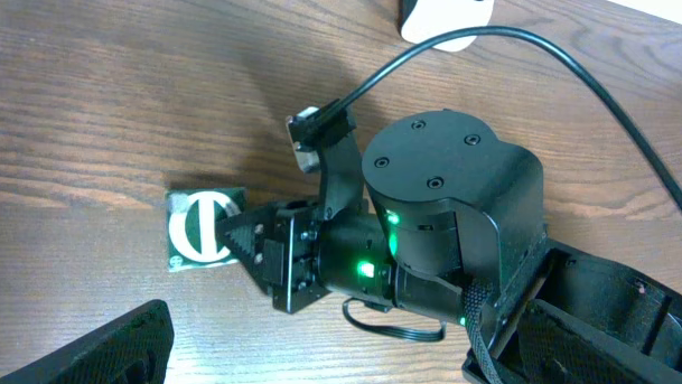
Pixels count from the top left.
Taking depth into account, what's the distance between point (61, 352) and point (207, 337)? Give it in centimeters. Best guess: 25.9 centimeters.
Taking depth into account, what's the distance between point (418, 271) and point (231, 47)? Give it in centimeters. Best guess: 28.7 centimeters.
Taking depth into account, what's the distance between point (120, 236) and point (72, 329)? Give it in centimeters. Best guess: 7.4 centimeters.
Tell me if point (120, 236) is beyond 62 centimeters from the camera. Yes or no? No
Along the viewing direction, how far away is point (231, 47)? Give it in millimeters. That's 348 millimeters.
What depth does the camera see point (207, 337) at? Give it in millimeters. About 300 millimeters.
